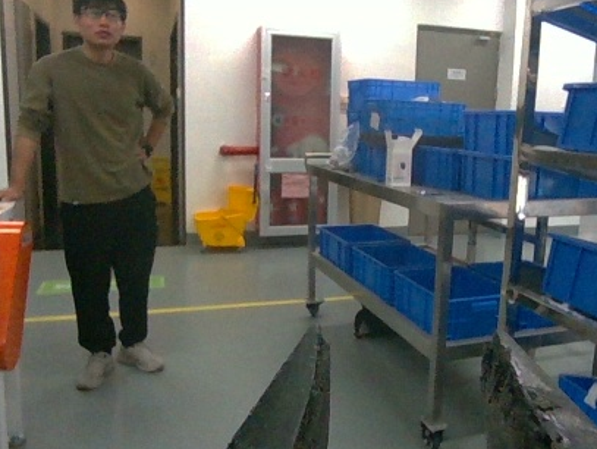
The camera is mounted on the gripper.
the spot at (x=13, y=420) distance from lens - 2.07 m
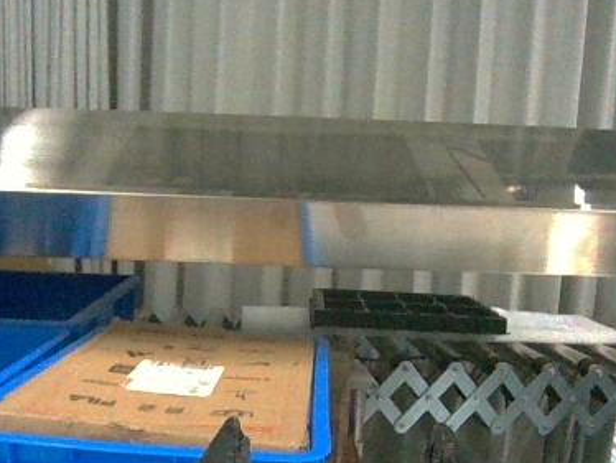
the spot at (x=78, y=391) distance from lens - 0.63 m
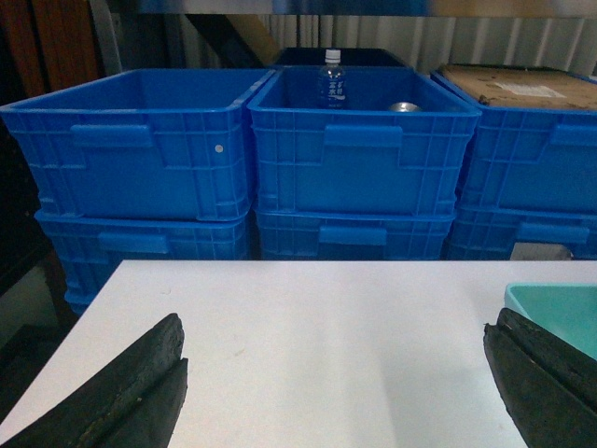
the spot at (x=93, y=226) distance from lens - 0.56 m
